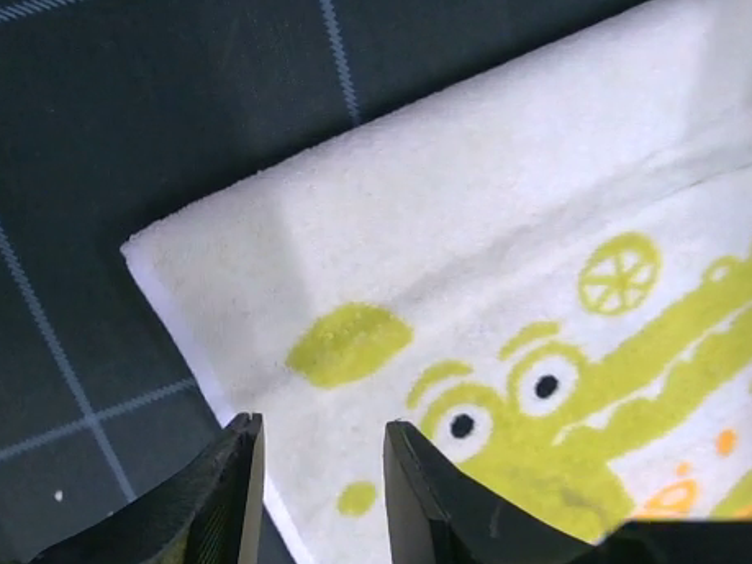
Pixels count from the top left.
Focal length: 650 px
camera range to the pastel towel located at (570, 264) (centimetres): 22.7
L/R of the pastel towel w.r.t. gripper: right
